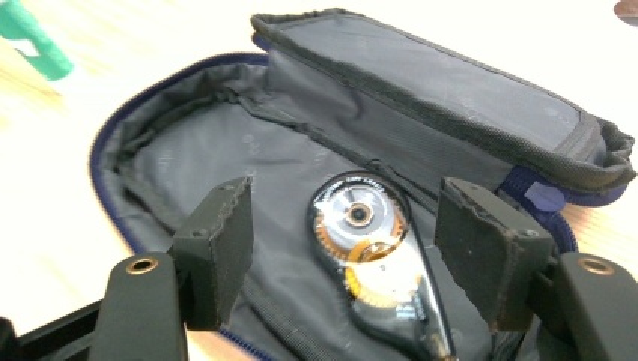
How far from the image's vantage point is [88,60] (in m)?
0.287

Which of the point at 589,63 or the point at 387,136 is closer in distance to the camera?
the point at 387,136

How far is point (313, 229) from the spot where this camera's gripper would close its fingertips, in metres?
0.049

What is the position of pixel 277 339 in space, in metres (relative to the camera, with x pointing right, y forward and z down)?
(-0.017, 0.136, 0.066)

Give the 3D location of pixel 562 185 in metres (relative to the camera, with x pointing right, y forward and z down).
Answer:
(0.091, 0.121, 0.002)

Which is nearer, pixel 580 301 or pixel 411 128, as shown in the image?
pixel 580 301

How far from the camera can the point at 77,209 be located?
7.78 inches

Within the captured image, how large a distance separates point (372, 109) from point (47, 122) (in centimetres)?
24.7

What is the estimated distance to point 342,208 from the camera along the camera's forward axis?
155 millimetres

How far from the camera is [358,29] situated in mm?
226

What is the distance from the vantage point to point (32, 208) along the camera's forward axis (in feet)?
0.665

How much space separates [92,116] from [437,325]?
26.7cm

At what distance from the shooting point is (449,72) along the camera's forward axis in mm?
178

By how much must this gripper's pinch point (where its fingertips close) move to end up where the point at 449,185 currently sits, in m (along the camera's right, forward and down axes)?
(0.027, -0.022, -0.005)

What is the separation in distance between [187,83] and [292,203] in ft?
0.318

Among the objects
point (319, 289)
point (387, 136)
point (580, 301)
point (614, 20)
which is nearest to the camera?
point (580, 301)

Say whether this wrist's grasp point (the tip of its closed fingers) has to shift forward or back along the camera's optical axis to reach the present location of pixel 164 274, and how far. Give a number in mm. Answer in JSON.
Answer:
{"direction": "back", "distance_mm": 51}

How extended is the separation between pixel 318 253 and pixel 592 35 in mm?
252

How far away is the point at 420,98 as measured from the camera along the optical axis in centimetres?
14.6

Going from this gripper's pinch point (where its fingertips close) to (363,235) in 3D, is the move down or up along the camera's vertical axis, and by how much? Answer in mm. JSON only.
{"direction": "down", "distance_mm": 18}

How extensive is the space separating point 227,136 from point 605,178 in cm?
18.3

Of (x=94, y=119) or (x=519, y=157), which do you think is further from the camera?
(x=94, y=119)

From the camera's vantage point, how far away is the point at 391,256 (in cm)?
13.8

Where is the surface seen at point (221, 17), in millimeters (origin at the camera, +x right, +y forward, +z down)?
(-89, 302, -151)

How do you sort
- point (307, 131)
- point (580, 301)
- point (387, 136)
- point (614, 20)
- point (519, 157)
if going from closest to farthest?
1. point (580, 301)
2. point (519, 157)
3. point (387, 136)
4. point (307, 131)
5. point (614, 20)

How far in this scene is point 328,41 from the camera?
19.5 centimetres
